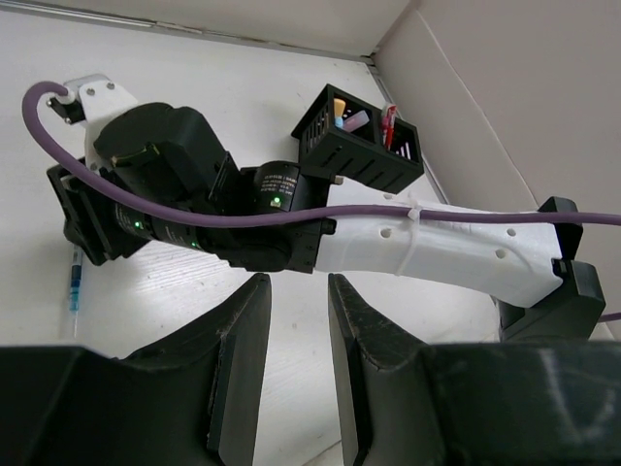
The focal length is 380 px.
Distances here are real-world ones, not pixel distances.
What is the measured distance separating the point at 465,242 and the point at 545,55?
63.6 cm

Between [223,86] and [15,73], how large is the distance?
0.957 ft

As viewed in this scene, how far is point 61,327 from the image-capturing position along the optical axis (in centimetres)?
39.4

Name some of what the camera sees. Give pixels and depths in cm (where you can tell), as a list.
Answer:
- purple cable [291,217]
- green light [275,202]: 27.2 cm
- small white printed label [277,177]: 28.4 cm
- white zip tie [412,212]

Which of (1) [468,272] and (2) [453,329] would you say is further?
(2) [453,329]

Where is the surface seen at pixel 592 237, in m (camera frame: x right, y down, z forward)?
(0.516, -0.002, 0.694)

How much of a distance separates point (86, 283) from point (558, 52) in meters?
0.842

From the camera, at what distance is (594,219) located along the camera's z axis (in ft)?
0.904

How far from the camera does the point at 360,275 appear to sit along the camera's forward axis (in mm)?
633

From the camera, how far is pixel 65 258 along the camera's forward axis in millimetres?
423

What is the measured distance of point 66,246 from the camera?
1.407 ft

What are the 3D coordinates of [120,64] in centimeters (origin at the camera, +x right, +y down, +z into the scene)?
(-29.2, -26.4, 57.0)

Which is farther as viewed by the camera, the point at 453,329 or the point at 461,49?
the point at 461,49

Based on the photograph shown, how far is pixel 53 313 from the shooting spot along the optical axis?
0.396m

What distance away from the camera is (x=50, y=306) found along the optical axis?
15.63 inches

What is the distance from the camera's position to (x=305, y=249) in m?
0.279

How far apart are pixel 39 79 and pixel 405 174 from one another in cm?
53.9

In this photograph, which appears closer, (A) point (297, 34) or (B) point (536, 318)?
(B) point (536, 318)
